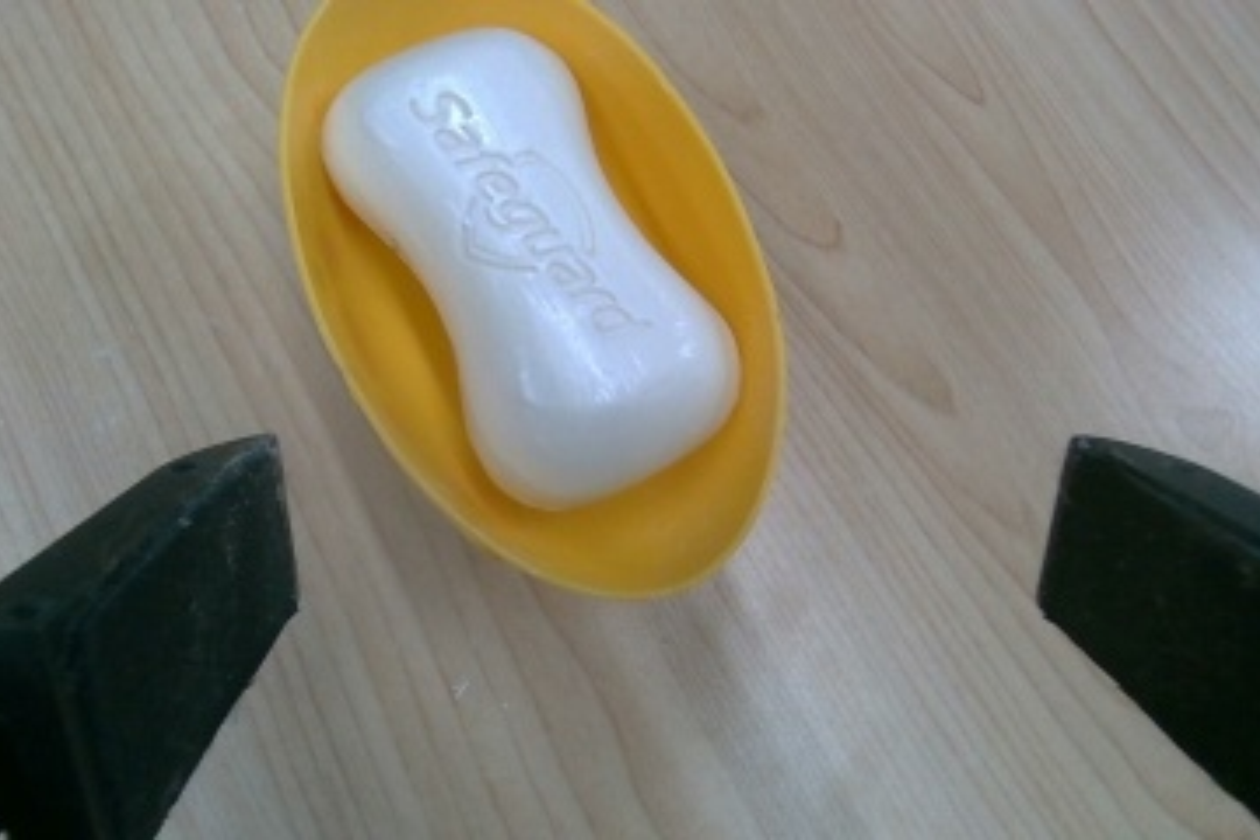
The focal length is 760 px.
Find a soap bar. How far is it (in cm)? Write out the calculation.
Pixel: (530, 264)
Edges: (420, 45), (646, 475)
Apparent span = sqrt((646 - 420)**2 + (475 - 45)**2) = 486 px
True span ~ 8.8 cm
Distance = focal length * true span / apparent span = 760 * 8.8 / 486 = 13.8 cm
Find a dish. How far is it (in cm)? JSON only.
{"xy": [705, 509], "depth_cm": 13.3}
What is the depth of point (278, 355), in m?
0.18
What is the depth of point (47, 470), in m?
0.17
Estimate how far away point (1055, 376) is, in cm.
19.3
